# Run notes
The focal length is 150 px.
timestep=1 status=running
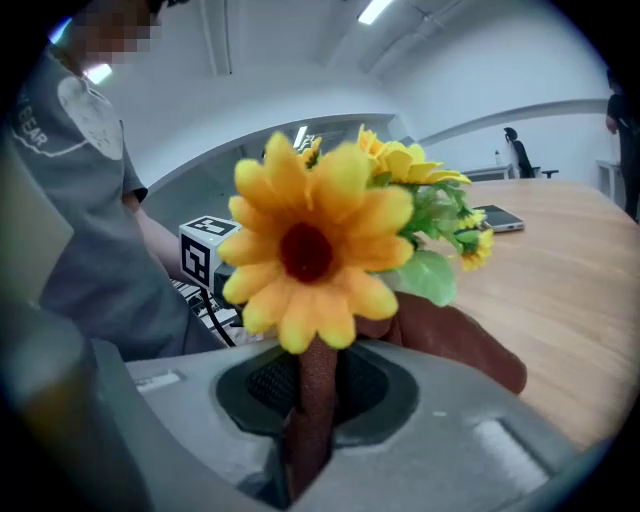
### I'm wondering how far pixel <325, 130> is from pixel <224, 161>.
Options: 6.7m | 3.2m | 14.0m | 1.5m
3.2m

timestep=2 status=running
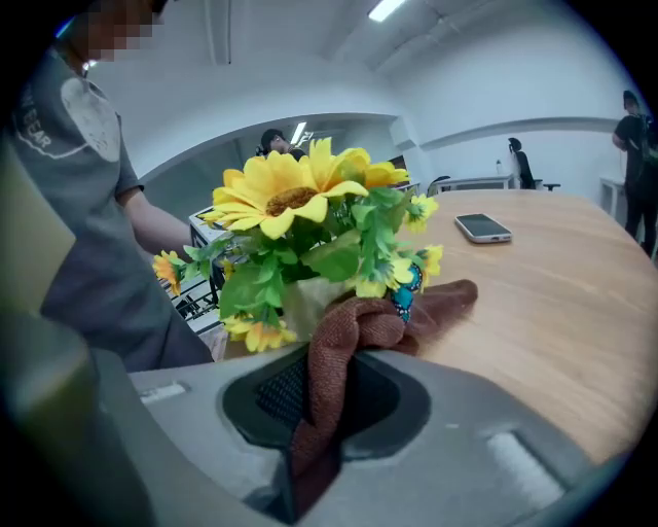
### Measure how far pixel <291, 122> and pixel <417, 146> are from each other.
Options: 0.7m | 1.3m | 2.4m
2.4m

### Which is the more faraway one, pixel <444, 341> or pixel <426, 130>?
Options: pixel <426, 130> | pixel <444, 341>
pixel <426, 130>

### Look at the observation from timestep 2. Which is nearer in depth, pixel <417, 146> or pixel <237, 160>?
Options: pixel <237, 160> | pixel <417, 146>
pixel <417, 146>

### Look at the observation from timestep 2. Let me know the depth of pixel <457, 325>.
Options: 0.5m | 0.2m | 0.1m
0.1m

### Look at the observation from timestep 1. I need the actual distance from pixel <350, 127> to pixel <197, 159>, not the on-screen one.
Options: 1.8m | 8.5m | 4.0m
4.0m

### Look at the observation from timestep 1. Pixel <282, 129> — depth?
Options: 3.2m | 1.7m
1.7m

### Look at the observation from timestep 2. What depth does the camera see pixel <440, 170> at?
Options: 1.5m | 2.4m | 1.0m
2.4m

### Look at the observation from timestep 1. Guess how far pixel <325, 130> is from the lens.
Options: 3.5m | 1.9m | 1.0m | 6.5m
3.5m

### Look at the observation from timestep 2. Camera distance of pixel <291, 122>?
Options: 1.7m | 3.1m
1.7m

